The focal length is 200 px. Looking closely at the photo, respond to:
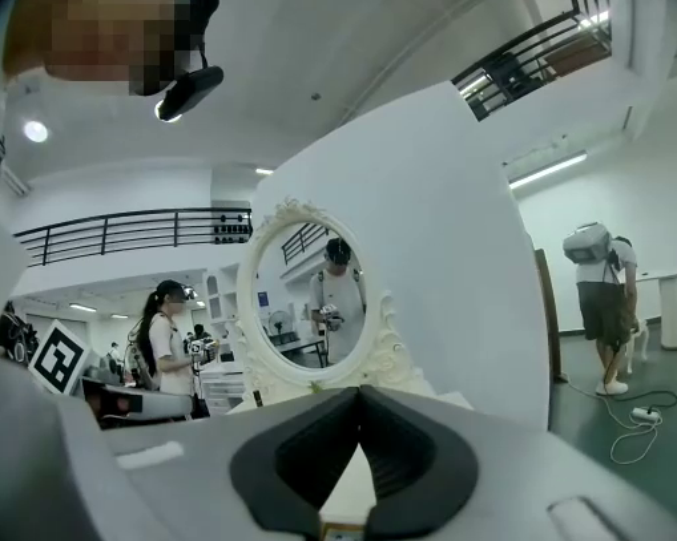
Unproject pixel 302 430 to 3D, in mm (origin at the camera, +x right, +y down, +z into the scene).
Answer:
(-14, 56, 59)

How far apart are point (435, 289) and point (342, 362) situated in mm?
450

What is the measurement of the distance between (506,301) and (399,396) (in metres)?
0.71

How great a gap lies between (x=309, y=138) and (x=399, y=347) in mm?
5551

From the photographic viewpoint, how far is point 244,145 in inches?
166.34

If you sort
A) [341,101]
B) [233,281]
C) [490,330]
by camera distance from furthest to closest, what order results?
[341,101] > [233,281] > [490,330]

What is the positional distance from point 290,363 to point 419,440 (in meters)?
0.74

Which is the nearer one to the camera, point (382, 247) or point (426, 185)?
point (426, 185)

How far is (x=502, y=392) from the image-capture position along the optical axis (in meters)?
0.51

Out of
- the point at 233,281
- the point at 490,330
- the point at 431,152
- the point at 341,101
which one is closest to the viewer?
the point at 490,330

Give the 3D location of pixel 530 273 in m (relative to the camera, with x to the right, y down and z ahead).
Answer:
(0.625, -0.003, 0.496)

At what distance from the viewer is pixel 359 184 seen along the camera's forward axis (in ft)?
3.45

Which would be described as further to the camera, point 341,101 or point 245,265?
point 341,101

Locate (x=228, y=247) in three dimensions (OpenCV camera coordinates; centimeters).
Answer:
(-213.8, -45.5, 370.9)

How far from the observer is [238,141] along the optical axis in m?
4.08

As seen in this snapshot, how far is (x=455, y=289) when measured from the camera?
26.52 inches

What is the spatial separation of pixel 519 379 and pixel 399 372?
445 millimetres

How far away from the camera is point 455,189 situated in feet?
2.21

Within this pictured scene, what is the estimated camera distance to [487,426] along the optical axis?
4.8 centimetres

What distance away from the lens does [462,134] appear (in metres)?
0.64

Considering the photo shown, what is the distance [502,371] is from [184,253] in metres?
4.56

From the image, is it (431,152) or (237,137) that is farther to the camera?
(237,137)

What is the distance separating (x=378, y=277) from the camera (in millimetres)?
652
